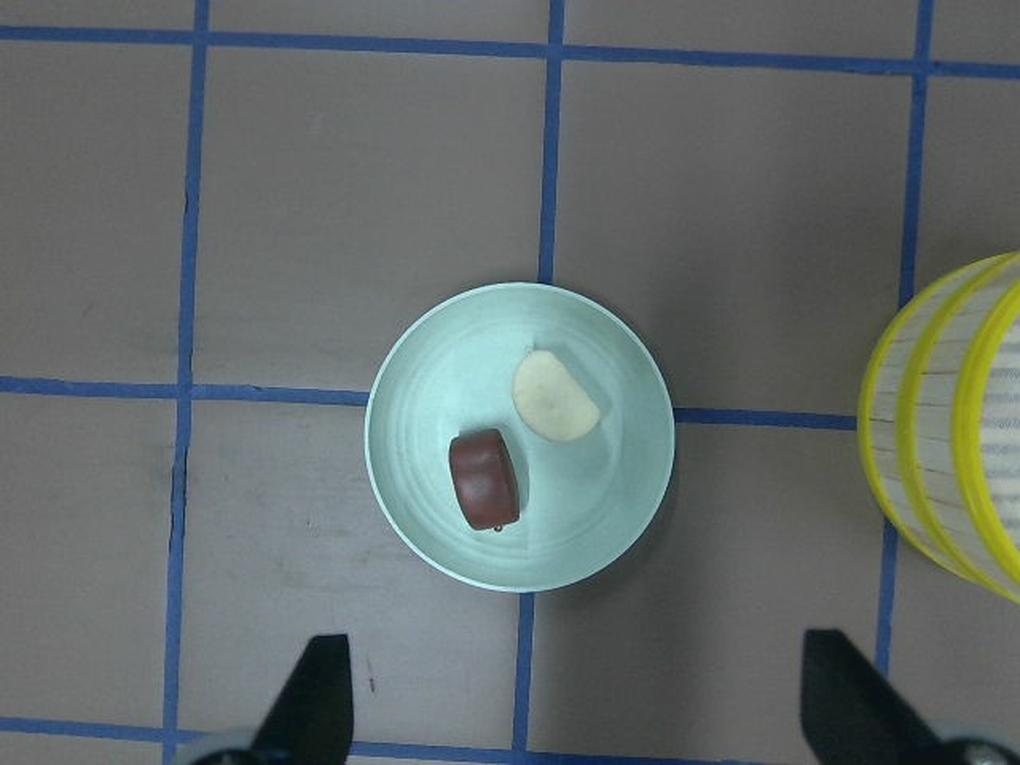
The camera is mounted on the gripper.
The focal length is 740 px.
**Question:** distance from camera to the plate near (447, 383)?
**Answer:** 50 centimeters

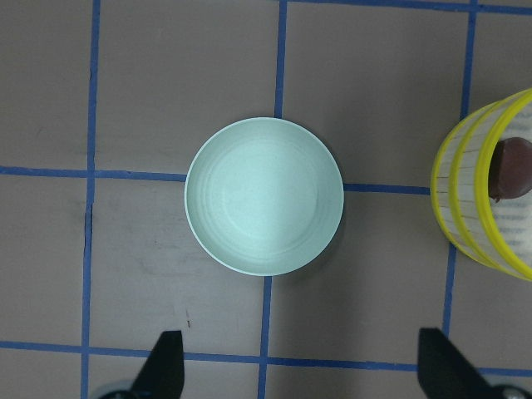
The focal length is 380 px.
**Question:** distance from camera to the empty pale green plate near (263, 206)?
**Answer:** 51 centimeters

